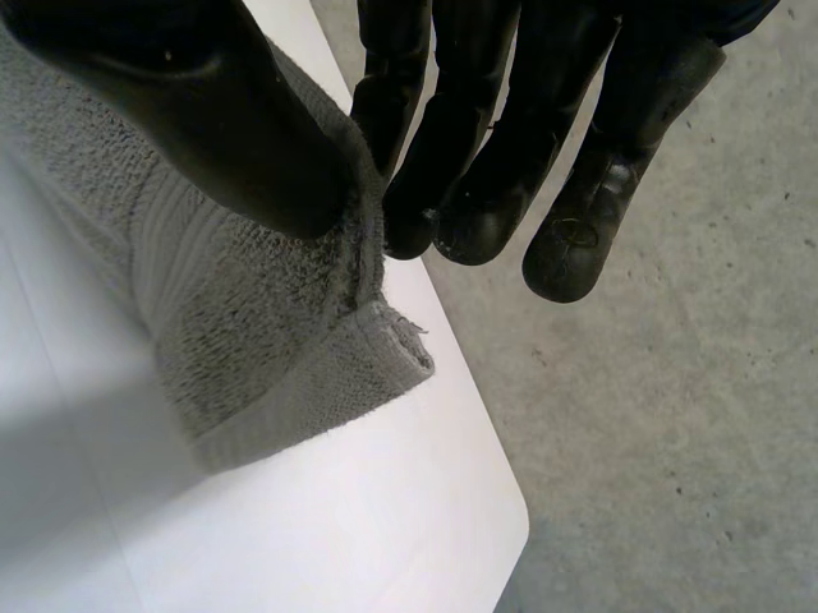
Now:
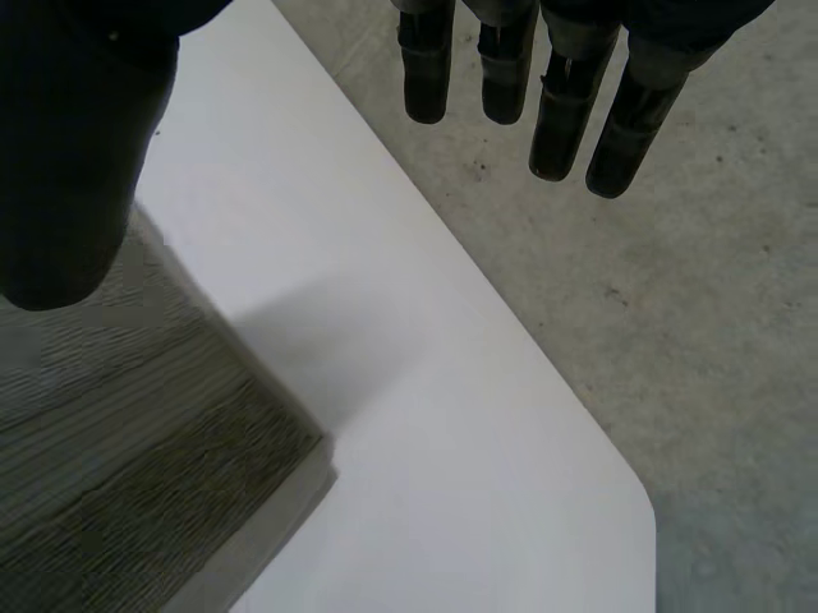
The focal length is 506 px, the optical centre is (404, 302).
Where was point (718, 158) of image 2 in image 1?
[629, 274]
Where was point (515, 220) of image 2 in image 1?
[478, 279]
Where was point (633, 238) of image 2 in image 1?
[559, 315]
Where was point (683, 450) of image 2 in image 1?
[562, 487]
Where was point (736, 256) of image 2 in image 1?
[628, 347]
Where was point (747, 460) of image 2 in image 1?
[606, 505]
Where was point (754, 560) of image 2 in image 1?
[596, 586]
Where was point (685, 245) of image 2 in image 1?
[595, 331]
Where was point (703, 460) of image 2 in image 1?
[575, 498]
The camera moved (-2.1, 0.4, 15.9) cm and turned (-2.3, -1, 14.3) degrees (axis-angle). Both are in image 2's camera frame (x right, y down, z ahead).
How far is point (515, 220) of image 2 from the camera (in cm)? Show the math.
In image 1: (478, 279)
Lens distortion: small
Without the rotation = (478, 279) rotated by (2.3, 1, -14.3) degrees = (477, 240)
Shift in x = 477 - 515 = -38 px
Pixels from centre = 477 - 404 = 73 px
Depth = (focal length * move right - pixels from centre * move ahead) / shift = (506 * (-2.1) - 73 * 15.9) / (-38) = (-1062.6 - 1160.7) / (-38) = -2223.3 / (-38) = 58.5 cm
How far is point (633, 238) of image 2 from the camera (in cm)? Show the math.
In image 1: (559, 315)
Lens distortion: small
Without the rotation = (559, 315) rotated by (2.3, 1, -14.3) degrees = (565, 255)
Shift in x = 565 - 633 = -68 px
Pixels from centre = 565 - 404 = 161 px
Depth = (focal length * move right - pixels from centre * move ahead) / shift = (506 * (-2.1) - 161 * 15.9) / (-68) = (-1062.6 - 2559.9) / (-68) = -3622.5 / (-68) = 53.3 cm
